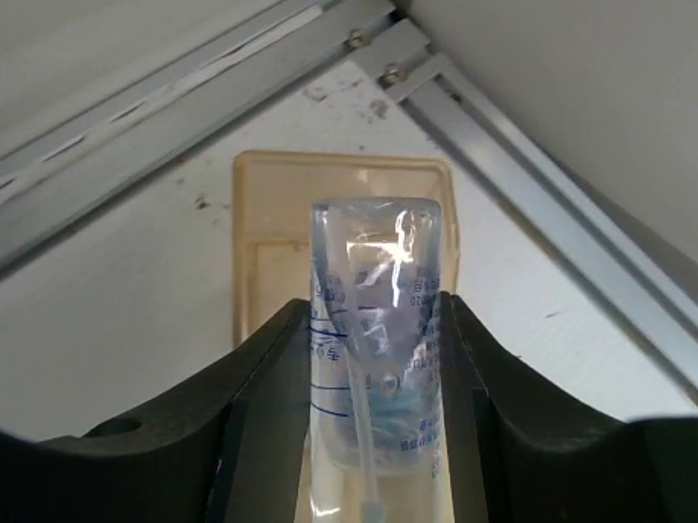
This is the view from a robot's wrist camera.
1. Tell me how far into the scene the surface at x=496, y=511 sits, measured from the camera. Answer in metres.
0.064 meters.
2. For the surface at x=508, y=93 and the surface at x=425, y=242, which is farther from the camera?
The surface at x=508, y=93.
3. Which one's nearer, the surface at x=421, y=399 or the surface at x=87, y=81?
The surface at x=421, y=399.
